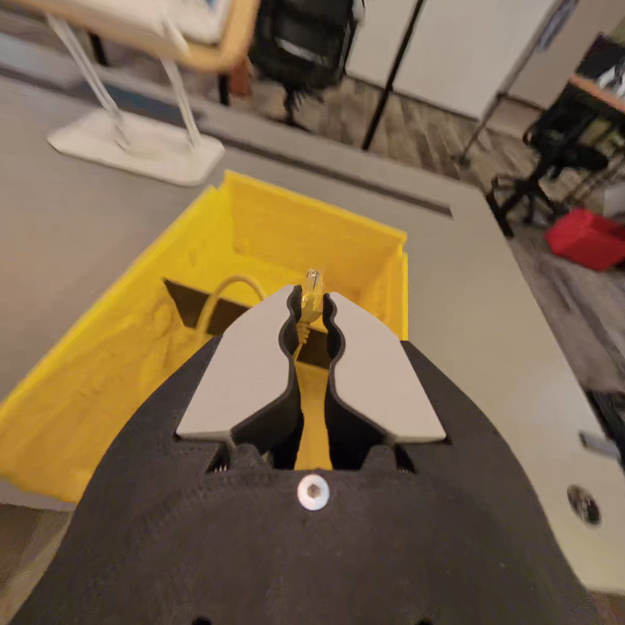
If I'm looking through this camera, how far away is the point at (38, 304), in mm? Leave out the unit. 262
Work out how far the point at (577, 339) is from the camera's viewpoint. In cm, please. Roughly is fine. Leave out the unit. 153
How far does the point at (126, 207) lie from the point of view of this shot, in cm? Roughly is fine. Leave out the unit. 37
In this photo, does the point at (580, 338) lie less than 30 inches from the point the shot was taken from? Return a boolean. False
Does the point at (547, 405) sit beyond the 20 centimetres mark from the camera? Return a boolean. True
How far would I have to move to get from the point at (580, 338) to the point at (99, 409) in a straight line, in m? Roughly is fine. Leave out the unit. 2.20
